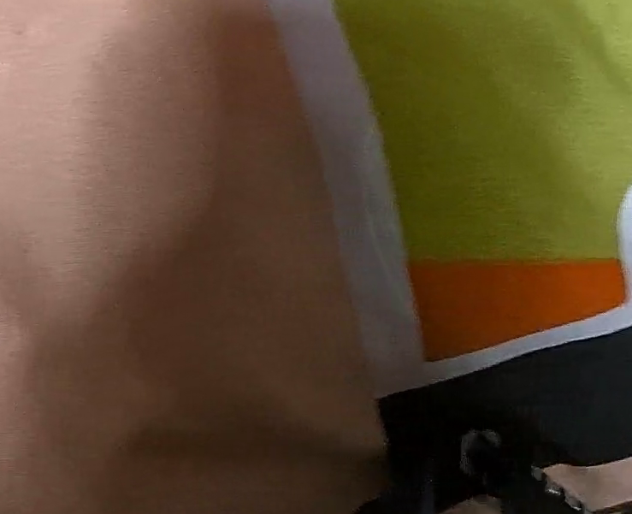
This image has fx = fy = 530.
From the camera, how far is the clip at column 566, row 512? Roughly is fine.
Depth: 8 cm.
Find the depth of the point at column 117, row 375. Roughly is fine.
9 cm from the camera.
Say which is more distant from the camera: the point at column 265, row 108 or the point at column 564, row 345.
The point at column 564, row 345, it's more distant.
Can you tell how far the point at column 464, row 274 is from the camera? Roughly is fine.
It's about 10 cm away.
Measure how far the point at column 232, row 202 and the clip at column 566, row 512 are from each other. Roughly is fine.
Somewhere around 8 cm.
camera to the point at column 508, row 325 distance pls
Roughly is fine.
It's roughly 11 cm from the lens.
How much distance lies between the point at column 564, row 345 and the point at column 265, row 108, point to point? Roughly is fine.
Looks like 8 cm.
